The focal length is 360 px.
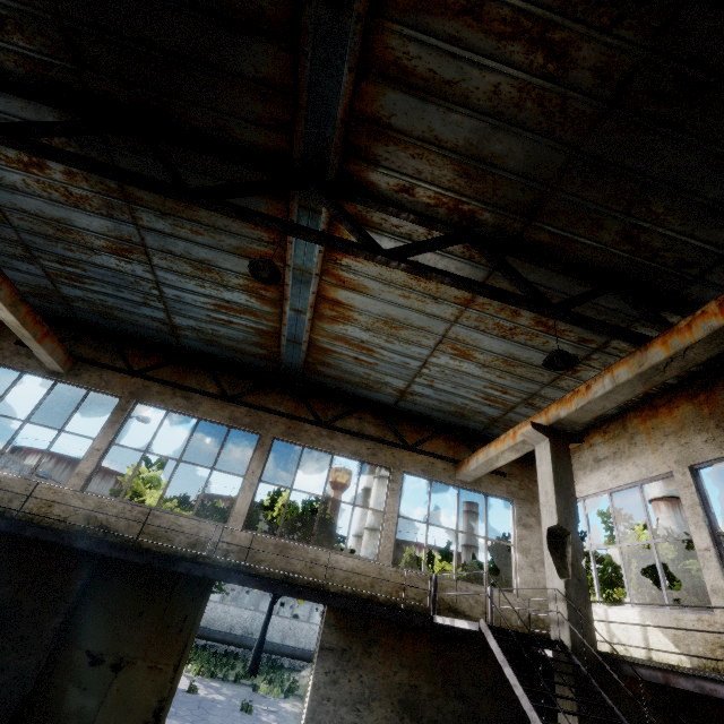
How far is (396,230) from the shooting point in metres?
6.67

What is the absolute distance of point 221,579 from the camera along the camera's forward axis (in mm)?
6793

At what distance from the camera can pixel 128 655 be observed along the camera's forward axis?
793 centimetres

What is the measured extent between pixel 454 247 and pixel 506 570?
21.2m

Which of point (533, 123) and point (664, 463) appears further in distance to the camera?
point (664, 463)

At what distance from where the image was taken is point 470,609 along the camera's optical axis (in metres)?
9.62

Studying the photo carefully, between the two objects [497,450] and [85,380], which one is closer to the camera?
[497,450]

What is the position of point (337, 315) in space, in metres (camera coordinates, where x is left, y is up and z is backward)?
(0.60, 1.16, -8.96)

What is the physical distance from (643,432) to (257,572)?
10117 mm

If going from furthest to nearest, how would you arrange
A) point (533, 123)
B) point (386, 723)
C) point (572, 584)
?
point (386, 723) → point (572, 584) → point (533, 123)

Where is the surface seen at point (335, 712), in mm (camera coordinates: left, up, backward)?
(586, -7719, -7980)

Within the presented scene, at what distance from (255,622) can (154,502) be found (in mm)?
12242

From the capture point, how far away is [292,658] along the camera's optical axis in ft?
79.9

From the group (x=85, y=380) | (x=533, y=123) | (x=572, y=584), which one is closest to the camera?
(x=533, y=123)

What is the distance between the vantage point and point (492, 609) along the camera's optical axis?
24.5 ft

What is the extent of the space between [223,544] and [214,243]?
23.9 feet

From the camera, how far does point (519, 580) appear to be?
33.7 ft

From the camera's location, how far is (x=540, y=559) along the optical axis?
35.1 ft

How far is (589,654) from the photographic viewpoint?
5.65 meters

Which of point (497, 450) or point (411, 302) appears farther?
point (497, 450)

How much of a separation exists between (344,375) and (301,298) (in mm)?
3274

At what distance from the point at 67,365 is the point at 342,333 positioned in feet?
26.1

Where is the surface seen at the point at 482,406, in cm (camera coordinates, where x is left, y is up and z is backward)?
(-367, -136, -1102)
